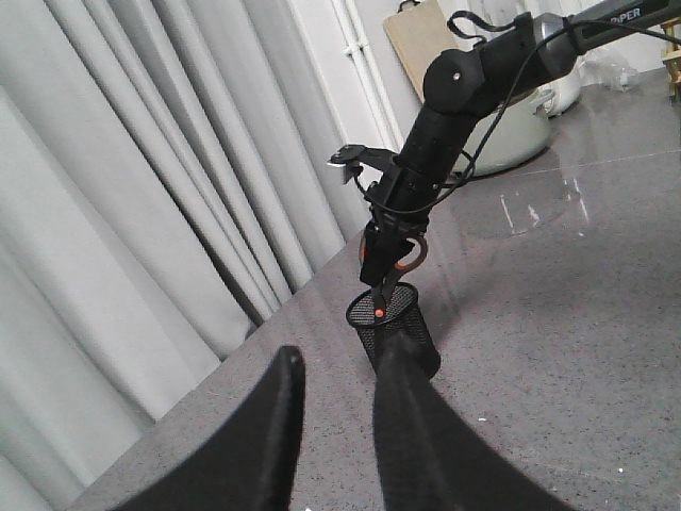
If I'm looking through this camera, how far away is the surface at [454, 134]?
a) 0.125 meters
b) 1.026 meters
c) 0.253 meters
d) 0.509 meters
d
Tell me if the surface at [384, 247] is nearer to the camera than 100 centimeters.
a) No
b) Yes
b
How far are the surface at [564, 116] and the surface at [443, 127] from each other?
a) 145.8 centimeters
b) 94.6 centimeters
b
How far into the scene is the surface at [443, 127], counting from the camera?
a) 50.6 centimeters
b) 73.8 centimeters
a
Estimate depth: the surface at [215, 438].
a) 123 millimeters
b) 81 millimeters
b
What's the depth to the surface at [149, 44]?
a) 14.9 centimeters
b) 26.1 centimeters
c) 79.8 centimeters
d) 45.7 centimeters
c
